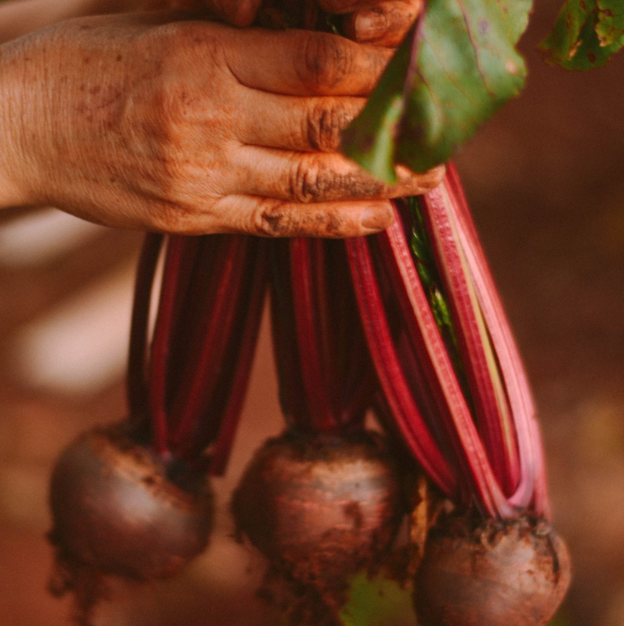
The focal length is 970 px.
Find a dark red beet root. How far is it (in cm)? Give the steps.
Pixel: (320, 506)
Edges: (234, 514), (399, 500)
Size in pixels = √((399 - 234)² + (514 - 500)²) = 166 px
Actual size ≈ 6.4 cm
Distance = focal length · actual size / size in pixels = 970 · 6.4 / 166 = 37.4 cm
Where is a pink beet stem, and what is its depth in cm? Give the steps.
Pixel: (503, 354)
Edges: (450, 163), (545, 509)
Size in pixels = √((545 - 450)² + (509 - 163)²) = 359 px
Actual size ≈ 13.4 cm
Distance = focal length · actual size / size in pixels = 970 · 13.4 / 359 = 36.2 cm
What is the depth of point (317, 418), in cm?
38.7
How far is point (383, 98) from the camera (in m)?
0.260
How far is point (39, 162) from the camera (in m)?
0.331
